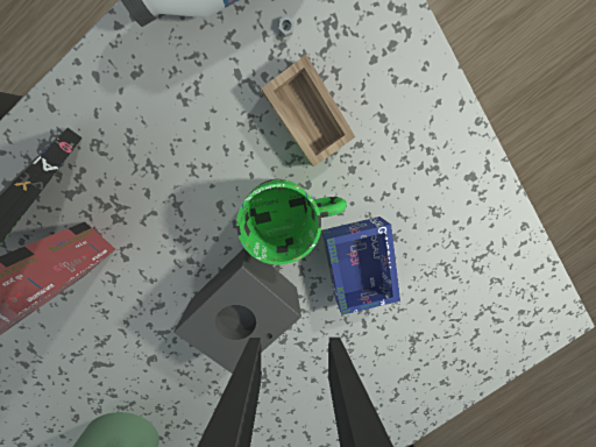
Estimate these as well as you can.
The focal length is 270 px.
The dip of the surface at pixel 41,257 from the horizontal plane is 90 deg.
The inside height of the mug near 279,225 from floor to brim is 6 centimetres.
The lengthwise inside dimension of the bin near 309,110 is 7 centimetres.
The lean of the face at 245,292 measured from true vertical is 90 deg.
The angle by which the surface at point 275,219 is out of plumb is 90 deg.
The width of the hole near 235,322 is 4 centimetres.
